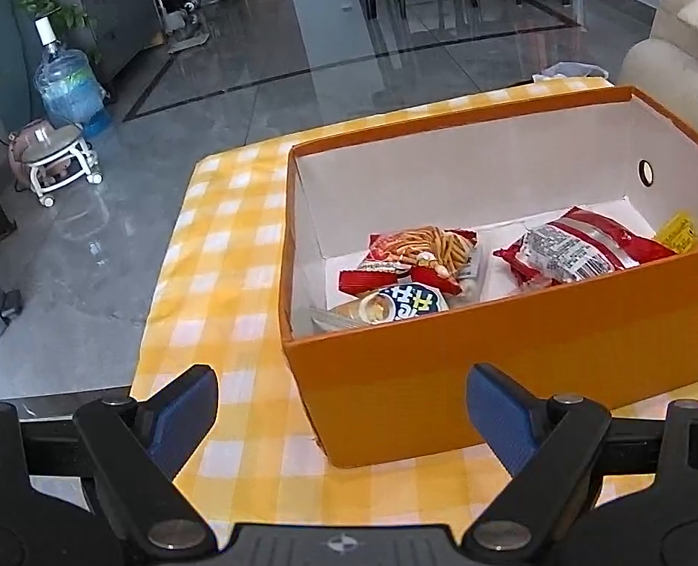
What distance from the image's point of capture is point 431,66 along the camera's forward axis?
199.8 centimetres

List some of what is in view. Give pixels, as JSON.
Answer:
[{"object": "snack box", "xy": [524, 376]}]

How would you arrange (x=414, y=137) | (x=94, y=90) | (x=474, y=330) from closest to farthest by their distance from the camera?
(x=474, y=330) → (x=414, y=137) → (x=94, y=90)

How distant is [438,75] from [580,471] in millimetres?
2002

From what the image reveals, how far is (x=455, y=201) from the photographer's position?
1.486 feet

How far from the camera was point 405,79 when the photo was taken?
6.335 feet

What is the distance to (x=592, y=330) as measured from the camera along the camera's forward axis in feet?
0.856

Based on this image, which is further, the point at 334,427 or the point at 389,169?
the point at 389,169

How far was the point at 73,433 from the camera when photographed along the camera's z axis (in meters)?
0.088

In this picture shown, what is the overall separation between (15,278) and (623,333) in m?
1.561

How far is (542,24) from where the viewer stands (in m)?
2.205

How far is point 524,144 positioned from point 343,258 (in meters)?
0.180

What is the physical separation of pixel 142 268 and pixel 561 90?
40.42 inches

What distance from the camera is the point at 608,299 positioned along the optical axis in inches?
9.78

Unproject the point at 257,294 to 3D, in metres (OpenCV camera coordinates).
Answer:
(-0.078, 0.010, 0.468)

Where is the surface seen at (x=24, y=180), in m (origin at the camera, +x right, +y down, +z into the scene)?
(-1.182, -0.356, 1.750)

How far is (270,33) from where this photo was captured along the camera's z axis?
2.869 m

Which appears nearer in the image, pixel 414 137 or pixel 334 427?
pixel 334 427
